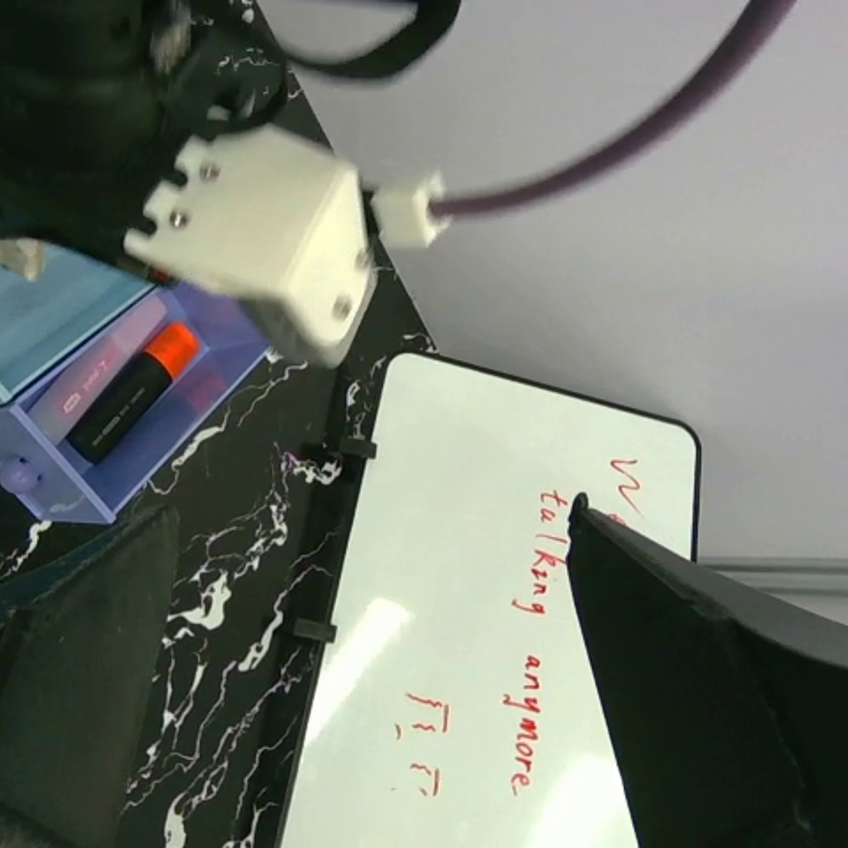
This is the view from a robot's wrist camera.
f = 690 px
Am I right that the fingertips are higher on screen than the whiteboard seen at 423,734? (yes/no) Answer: Yes.
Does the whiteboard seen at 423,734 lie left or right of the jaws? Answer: Relative to the end effector, the whiteboard seen at 423,734 falls on the right.
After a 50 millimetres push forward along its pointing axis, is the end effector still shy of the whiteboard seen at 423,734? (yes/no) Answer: Yes
